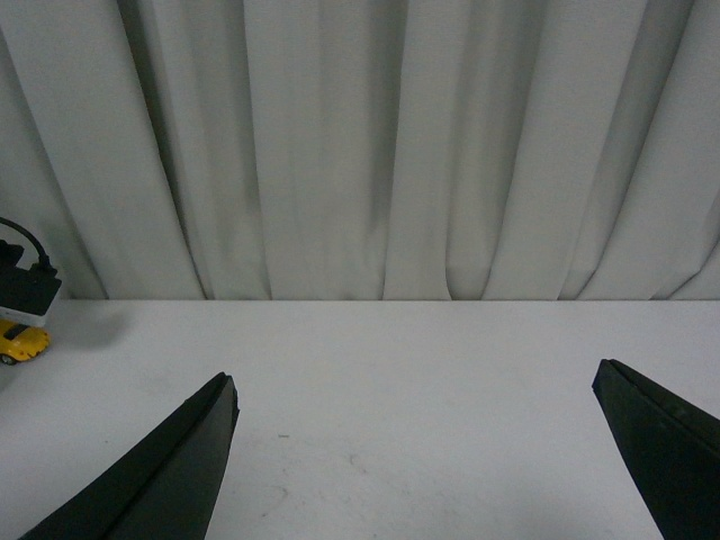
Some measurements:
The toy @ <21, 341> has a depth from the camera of 48 cm.
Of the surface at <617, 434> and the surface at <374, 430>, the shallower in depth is the surface at <617, 434>.
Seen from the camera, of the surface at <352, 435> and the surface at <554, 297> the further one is the surface at <554, 297>.
